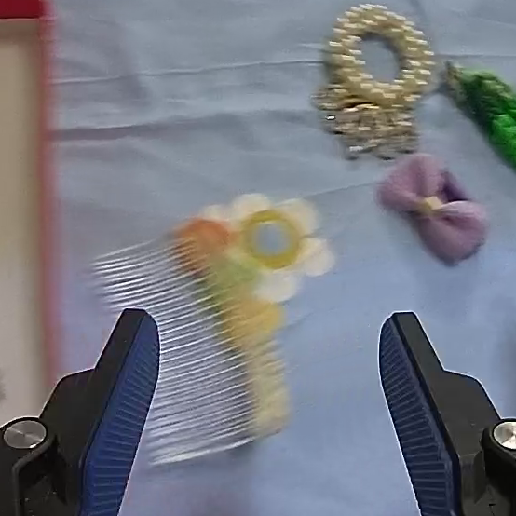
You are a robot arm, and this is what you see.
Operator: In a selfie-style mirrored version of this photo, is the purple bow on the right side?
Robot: No.
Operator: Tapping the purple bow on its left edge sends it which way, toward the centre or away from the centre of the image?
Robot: Away from the centre.
